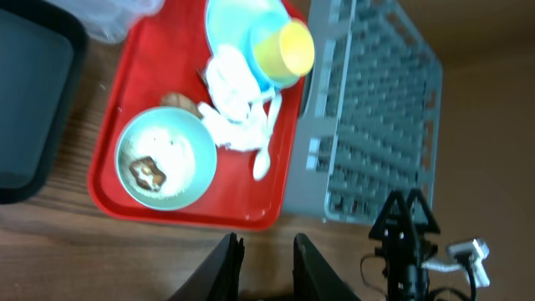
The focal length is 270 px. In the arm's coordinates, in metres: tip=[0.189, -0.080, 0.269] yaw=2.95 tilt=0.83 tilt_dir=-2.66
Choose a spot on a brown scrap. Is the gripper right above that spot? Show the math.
Brown scrap: at (150, 170)
Spot straight below the gripper: (107, 182)
Gap right in the image: about 0.040 m
Gap up in the image: about 0.014 m
Image right, in the arm's axes = (cos(yaw), sin(yaw)) = (cos(2.95), sin(2.95)) = (-0.982, 0.190)
Image up, in the arm's axes = (-sin(yaw), cos(yaw)) = (-0.190, -0.982)
Move = gap right * image right + gap up * image up = 0.040 * (-0.982, 0.190) + 0.014 * (-0.190, -0.982) = (-0.042, -0.006) m
Goal = tip + move = (0.189, -0.080) + (-0.042, -0.006) = (0.147, -0.086) m
Length of the move = sqrt((-0.042)^2 + (-0.006)^2) = 0.042 m
Lined up (within 0.02 m)? 0.042 >= 0.02, so no
